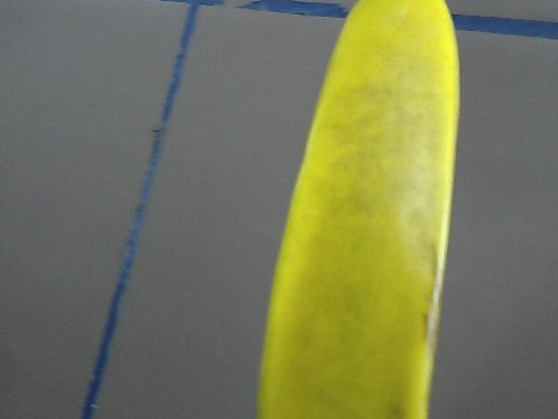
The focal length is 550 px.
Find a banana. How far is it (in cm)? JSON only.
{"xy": [348, 349], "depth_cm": 11.2}
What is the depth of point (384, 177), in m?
0.124
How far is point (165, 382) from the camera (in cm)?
40.5
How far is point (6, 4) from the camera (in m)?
0.547
